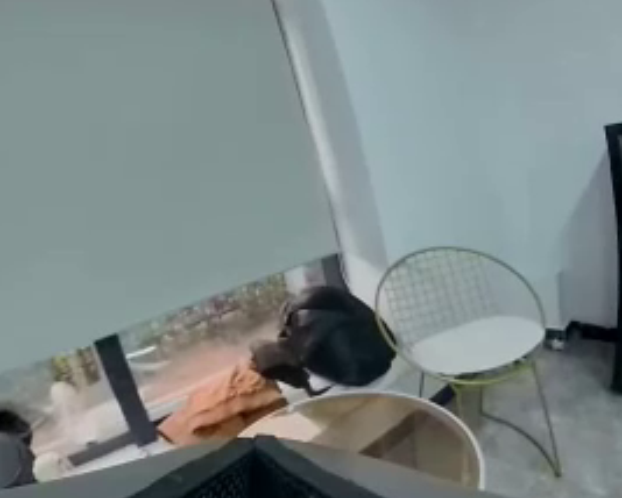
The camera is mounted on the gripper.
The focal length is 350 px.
- I'd like the distance from the camera to the spot at pixel column 455, row 15. Use a full sentence.
- In camera coordinates, the spot at pixel column 455, row 15 has a depth of 62.5 inches.
- From where this photo was taken, how far away is the spot at pixel column 413, row 194? Use a full sentence.
- In this image, the depth of the spot at pixel column 413, row 194 is roughly 50.5 inches.
- Of the two, the spot at pixel column 161, row 117 and the spot at pixel column 85, row 175, which is closest to the camera? Use a full sentence.
- Of the spot at pixel column 161, row 117 and the spot at pixel column 85, row 175, the shallower in depth is the spot at pixel column 85, row 175.
